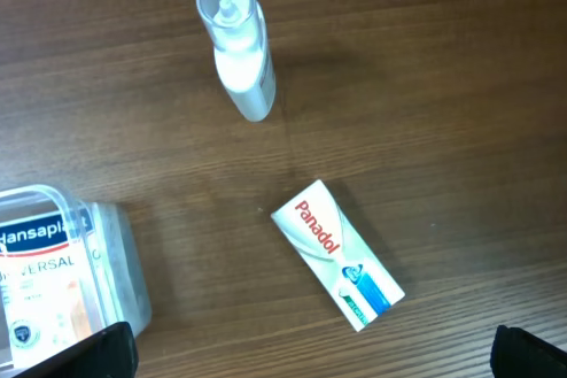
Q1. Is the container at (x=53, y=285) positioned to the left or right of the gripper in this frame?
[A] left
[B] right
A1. [A] left

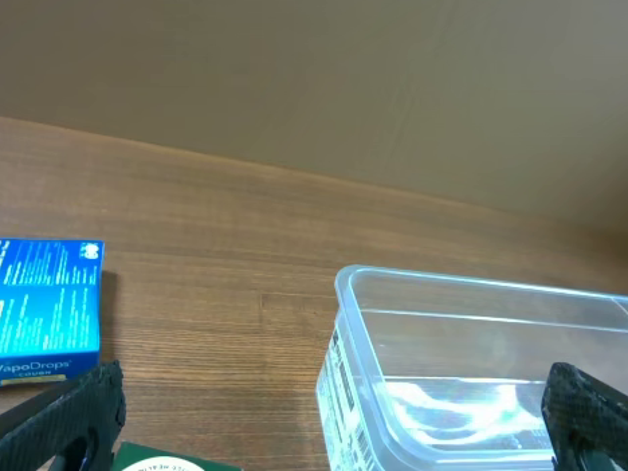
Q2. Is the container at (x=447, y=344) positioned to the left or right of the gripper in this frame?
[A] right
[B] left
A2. [A] right

